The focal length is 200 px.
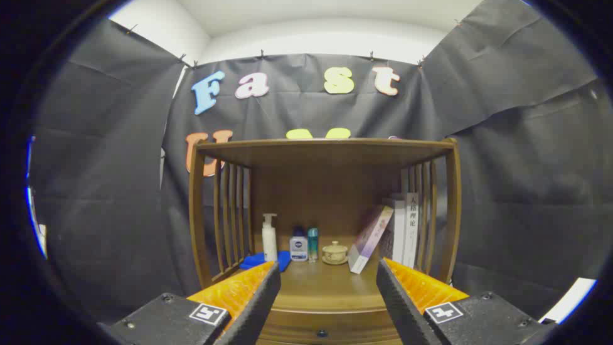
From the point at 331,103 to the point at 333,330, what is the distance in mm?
1220

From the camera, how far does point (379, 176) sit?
2.209 ft

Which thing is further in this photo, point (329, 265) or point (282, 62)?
point (282, 62)

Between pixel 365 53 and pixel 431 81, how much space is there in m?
0.560

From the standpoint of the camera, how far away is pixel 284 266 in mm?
557

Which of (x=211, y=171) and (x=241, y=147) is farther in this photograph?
(x=211, y=171)

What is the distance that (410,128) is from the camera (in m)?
1.110

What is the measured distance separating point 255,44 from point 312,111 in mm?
972

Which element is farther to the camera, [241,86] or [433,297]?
[241,86]

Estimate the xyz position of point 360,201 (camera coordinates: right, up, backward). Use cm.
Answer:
(18.4, -11.2, -67.0)

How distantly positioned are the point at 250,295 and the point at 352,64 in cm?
150.7

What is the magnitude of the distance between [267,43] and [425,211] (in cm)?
171.3

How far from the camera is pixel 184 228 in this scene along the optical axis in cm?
100.0

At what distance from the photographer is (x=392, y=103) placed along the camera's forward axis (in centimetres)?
114.5

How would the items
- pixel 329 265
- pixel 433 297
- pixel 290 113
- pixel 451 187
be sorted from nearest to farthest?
pixel 433 297
pixel 451 187
pixel 329 265
pixel 290 113

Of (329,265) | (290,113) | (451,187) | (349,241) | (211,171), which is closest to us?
(451,187)

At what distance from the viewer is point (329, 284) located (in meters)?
0.446

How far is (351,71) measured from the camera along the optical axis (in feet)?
3.923

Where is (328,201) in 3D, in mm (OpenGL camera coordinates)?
(74, -112, -681)

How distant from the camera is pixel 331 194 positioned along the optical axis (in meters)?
0.683

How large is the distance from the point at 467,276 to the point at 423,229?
26.63 inches

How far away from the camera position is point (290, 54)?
4.002ft

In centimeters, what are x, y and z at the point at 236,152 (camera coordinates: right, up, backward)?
(-16.0, 5.3, -44.2)
